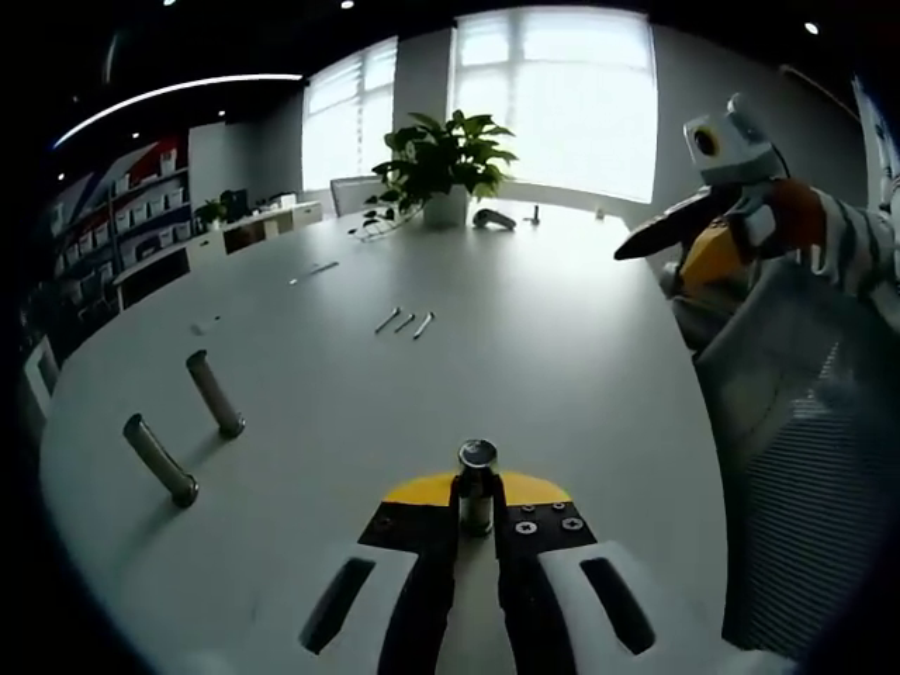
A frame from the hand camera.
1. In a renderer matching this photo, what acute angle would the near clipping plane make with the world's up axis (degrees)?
31
